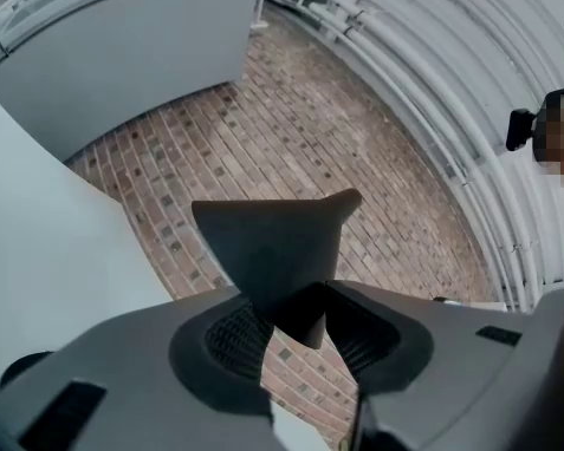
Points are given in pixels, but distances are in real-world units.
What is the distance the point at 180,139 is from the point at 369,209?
0.961 metres

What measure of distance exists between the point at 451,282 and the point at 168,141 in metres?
1.849

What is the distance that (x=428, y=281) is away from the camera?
2.868 ft

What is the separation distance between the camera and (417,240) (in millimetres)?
901

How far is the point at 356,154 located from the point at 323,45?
1.233 meters

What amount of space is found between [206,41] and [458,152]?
1.679 meters

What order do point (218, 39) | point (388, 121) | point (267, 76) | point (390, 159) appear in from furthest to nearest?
1. point (388, 121)
2. point (390, 159)
3. point (267, 76)
4. point (218, 39)

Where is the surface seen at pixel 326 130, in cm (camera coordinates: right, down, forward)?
(24.6, -52.4, 87.2)

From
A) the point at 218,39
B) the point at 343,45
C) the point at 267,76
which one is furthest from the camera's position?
the point at 343,45

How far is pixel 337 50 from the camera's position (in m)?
1.116

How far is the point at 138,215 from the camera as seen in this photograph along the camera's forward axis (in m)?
0.594

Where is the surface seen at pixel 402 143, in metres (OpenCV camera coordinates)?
(0.886, -0.580, 1.044)

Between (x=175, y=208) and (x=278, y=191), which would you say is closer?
(x=175, y=208)

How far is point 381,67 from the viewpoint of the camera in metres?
0.890

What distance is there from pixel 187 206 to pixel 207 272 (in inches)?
10.14

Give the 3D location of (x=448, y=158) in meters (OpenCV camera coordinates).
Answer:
(1.272, -0.462, 0.966)

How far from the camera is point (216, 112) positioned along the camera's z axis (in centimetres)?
73.0

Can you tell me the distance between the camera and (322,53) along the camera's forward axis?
104.0 centimetres

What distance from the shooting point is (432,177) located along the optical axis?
3.506 ft

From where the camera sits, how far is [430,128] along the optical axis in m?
0.934

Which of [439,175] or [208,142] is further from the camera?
[439,175]

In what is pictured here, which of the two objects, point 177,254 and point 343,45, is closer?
point 177,254

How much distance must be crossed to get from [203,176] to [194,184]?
0.050 meters
